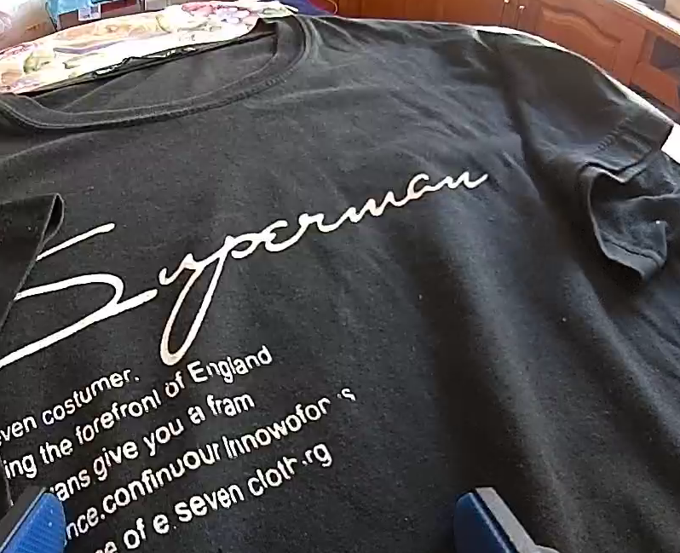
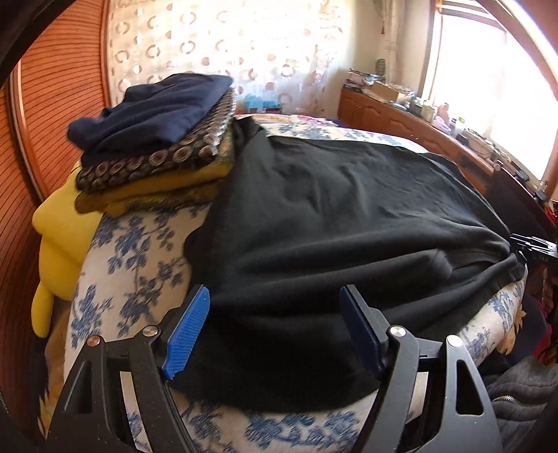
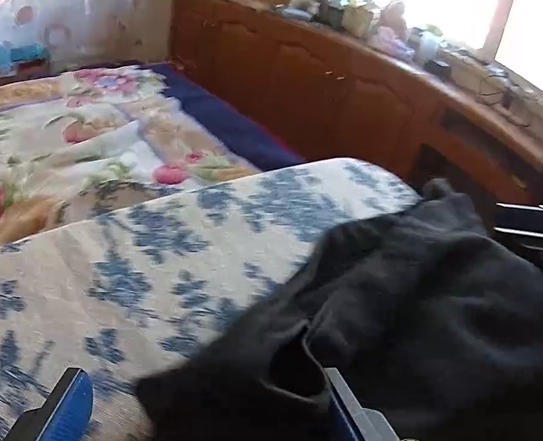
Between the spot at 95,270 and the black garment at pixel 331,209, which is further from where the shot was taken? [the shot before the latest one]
black garment at pixel 331,209

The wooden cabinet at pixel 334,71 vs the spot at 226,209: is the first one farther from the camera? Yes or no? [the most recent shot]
Yes

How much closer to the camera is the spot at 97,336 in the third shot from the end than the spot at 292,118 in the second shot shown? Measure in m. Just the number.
1.110

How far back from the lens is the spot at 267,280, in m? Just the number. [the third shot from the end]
0.149

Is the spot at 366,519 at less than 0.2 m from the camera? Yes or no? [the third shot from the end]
Yes

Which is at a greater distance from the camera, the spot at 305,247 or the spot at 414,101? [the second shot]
spot at 414,101

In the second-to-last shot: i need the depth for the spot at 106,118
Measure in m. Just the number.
0.151

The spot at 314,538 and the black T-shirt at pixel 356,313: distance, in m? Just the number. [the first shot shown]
0.063

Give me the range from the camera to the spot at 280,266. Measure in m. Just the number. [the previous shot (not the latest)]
0.143

